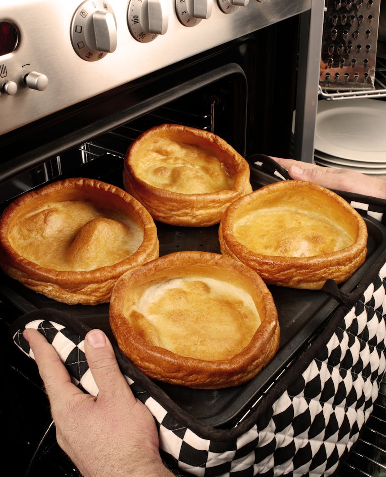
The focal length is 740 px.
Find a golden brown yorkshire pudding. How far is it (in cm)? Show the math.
Location: (195, 320)
Edge pixels: (110, 304), (279, 336)
Apparent span = √((279 - 110)² + (336 - 304)²) = 172 px
Physical span ≈ 12.8 cm
Depth = focal length × physical span / apparent span = 740 × 12.8 / 172 = 55.1 cm
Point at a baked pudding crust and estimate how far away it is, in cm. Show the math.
Location: (187, 364)
Edge pixels: (111, 303), (277, 343)
Apparent span = √((277 - 111)² + (343 - 303)²) = 171 px
Physical span ≈ 12.2 cm
Depth = focal length × physical span / apparent span = 740 × 12.2 / 171 = 52.8 cm
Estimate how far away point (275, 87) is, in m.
0.707
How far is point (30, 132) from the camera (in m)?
0.501
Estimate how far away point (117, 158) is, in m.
0.757
